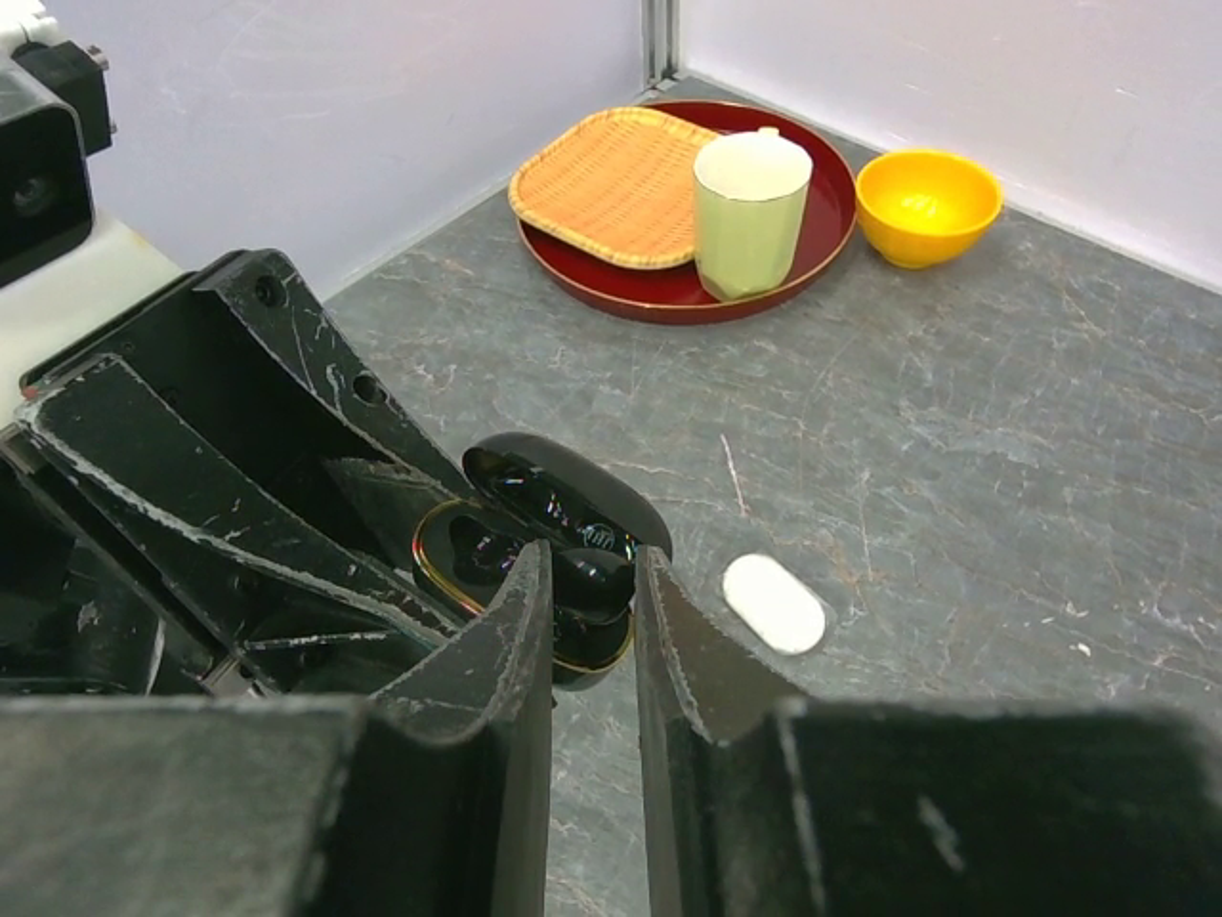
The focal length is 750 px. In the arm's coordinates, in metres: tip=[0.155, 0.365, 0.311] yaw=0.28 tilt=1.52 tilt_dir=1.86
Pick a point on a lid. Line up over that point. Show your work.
Lid: pixel (569, 501)
Spot straight below the gripper: (648, 847)
Error right in the picture ≈ -0.007 m
Error up in the picture ≈ 0.020 m
Picture right, in the arm's axes = (cos(yaw), sin(yaw)) = (cos(0.28), sin(0.28)) = (0.961, 0.276)
Picture up, in the arm's axes = (-sin(yaw), cos(yaw)) = (-0.276, 0.961)
Move = error right · picture right + error up · picture up = -0.007 · (0.961, 0.276) + 0.020 · (-0.276, 0.961) = (-0.012, 0.017) m
New position = tip + move = (0.155, 0.365) + (-0.012, 0.017) = (0.143, 0.382) m
Distance to move = √((-0.012)² + 0.017²) = 0.021 m
Lined up before the move (within 0.02 m)? 0.021 ≥ 0.02, so no
